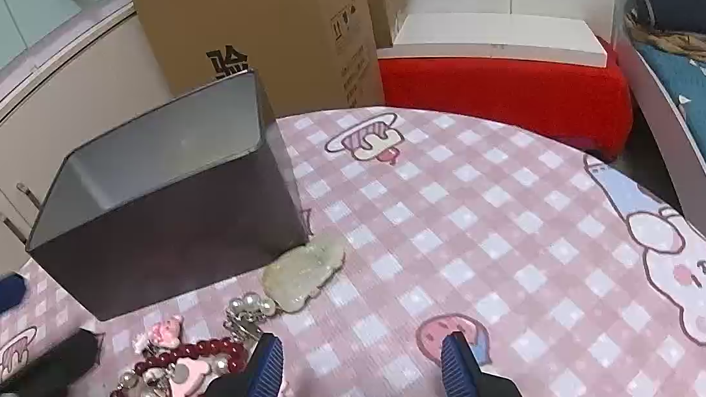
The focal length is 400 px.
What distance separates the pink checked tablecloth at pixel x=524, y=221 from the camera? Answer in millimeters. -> 195 millimeters from the camera.
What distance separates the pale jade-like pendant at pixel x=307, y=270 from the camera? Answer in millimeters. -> 193 millimeters from the camera.
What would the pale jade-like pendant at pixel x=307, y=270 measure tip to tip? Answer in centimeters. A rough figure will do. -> Approximately 5 centimeters.
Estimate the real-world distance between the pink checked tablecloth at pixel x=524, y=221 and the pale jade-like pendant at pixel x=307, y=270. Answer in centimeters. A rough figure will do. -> Around 11 centimeters, point to point.
